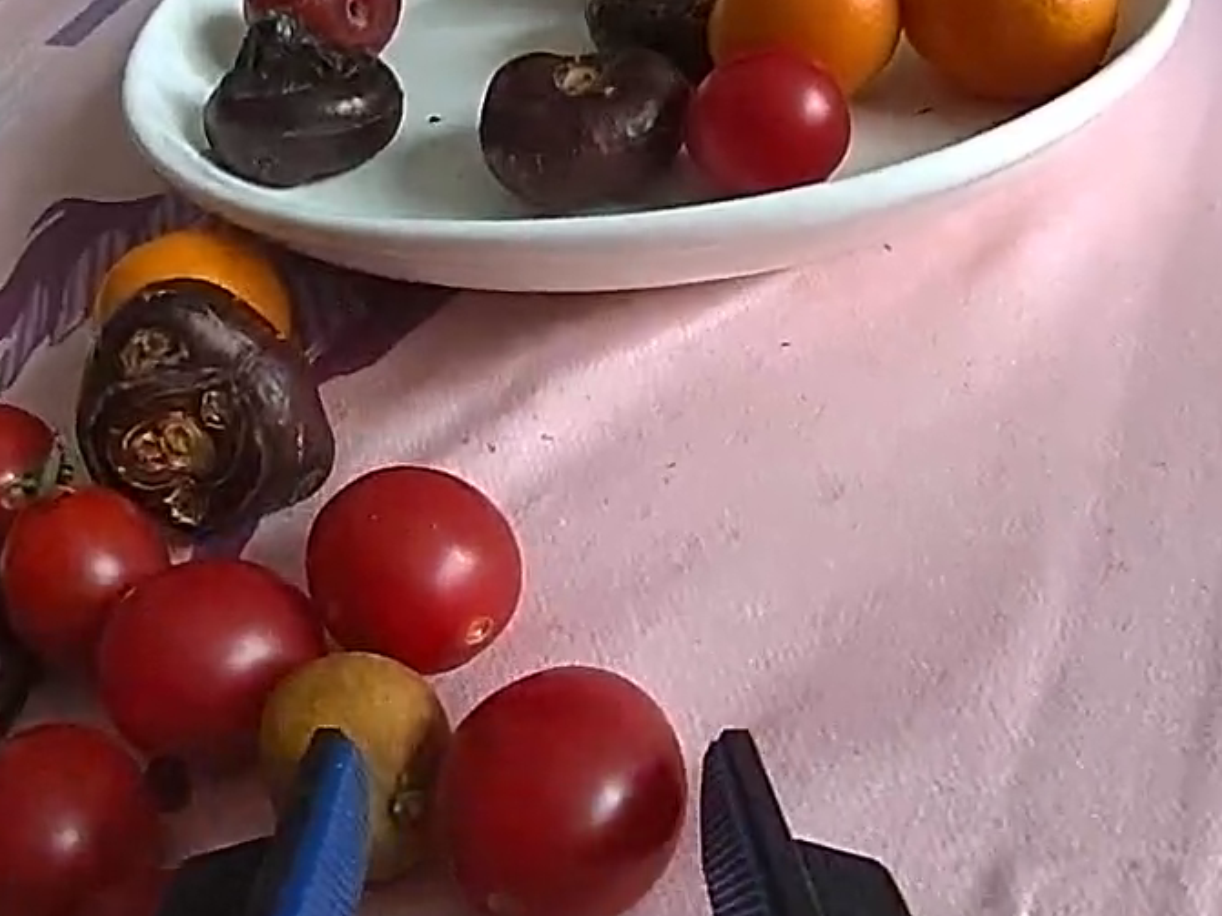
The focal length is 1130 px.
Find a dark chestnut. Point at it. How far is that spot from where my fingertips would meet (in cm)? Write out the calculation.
Where the fingertips would meet: at (547, 790), depth: about 12.9 cm
Dark chestnut: at (576, 130), depth: about 20.1 cm
Ahead = object depth - fingertip depth = 20.1 - 12.9 = 7.2 cm
Right of the fingertips: about 0.6 cm
Down from the fingertips: about -10.2 cm
Straight-line distance = sqrt(ahead^2 + right^2 + down^2) = sqrt(7.2^2 + 0.6^2 + (-10.2)^2) = 12.5 cm
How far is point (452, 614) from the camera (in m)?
0.149
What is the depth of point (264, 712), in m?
0.140
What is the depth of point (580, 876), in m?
0.117
